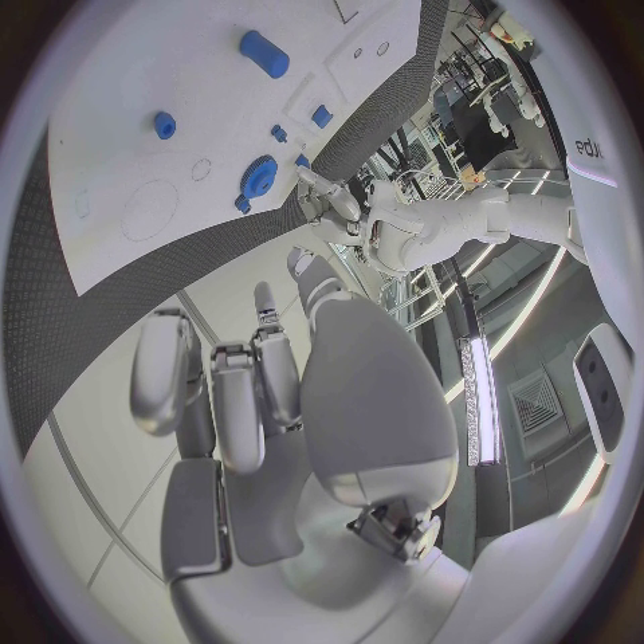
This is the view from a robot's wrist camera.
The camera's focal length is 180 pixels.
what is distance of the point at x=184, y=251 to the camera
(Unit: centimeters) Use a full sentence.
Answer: The point at x=184, y=251 has a depth from the camera of 23 centimeters.
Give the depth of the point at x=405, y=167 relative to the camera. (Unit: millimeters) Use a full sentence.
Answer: The point at x=405, y=167 sits 640 millimeters from the camera.
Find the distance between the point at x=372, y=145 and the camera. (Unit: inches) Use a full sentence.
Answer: The point at x=372, y=145 lies at roughly 19 inches from the camera.
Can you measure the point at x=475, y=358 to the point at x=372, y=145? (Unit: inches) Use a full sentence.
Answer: The segment joining the point at x=475, y=358 and the point at x=372, y=145 has a length of 27 inches.
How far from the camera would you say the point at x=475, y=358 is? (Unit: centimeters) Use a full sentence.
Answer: From the lens, the point at x=475, y=358 is about 50 centimeters away.
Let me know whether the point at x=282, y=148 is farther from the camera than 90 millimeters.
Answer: yes
